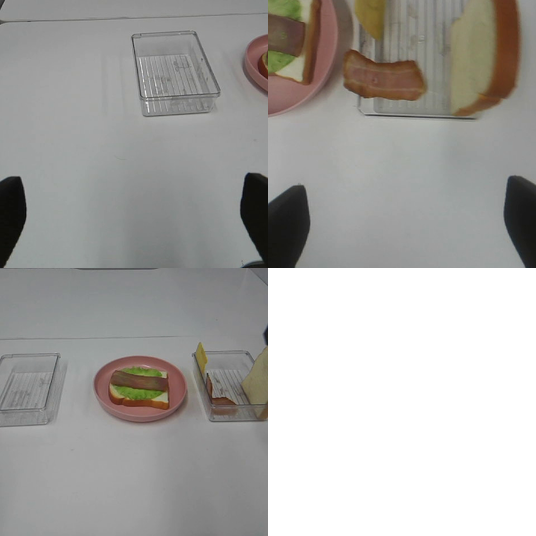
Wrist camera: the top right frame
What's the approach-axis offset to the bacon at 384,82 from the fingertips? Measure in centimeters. About 24.1 cm
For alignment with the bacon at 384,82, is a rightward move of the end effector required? No
